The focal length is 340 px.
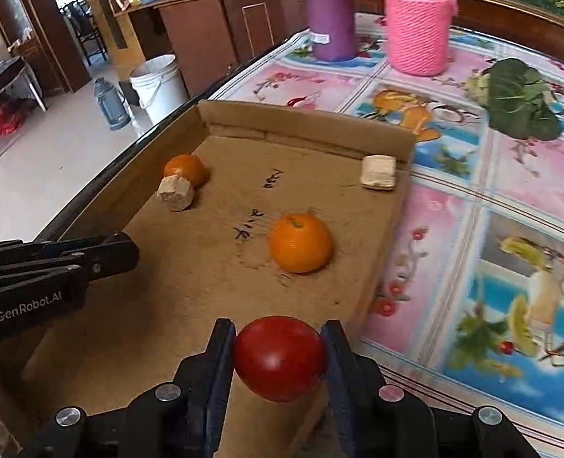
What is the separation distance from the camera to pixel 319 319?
181mm

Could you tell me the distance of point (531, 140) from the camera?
0.255 m

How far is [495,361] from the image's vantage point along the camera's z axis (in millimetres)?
148

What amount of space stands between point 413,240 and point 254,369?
0.483ft

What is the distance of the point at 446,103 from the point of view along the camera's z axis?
1.004 feet

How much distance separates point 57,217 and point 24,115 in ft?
12.847

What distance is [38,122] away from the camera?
259.5 cm

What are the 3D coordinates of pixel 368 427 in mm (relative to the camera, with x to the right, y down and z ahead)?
(21, 48, 69)

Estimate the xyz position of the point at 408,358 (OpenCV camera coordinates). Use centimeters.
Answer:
(6.8, 6.9, 16.1)

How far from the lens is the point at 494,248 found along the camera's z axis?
192mm

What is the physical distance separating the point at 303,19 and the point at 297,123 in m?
1.237

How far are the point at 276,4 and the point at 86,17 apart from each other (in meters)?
3.378

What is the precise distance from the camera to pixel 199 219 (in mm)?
244

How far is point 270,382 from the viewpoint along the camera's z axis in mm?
101

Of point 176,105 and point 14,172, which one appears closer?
point 176,105

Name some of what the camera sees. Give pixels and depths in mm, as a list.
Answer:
- red tomato [280,357]: 101 mm
- counter [526,203]: 210 mm

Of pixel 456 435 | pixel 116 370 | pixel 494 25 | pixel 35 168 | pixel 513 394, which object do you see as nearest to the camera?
pixel 456 435
